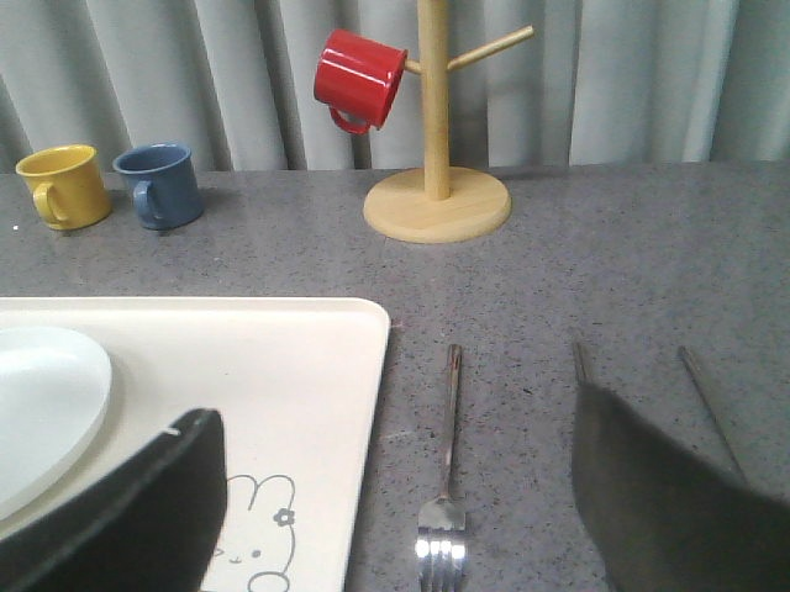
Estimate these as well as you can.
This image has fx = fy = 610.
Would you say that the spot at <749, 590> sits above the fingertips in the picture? no
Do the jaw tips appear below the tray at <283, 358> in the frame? yes
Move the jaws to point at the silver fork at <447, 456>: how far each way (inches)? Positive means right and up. [1.1, -5.9]
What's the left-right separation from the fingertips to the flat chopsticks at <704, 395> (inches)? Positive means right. 7.5
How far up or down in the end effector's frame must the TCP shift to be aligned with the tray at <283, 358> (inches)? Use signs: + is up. -5.3
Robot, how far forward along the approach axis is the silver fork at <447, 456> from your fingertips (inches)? 7.9
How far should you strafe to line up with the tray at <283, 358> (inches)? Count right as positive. -3.3
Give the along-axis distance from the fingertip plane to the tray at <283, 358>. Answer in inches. 11.5
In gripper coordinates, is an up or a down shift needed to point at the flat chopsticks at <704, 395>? down
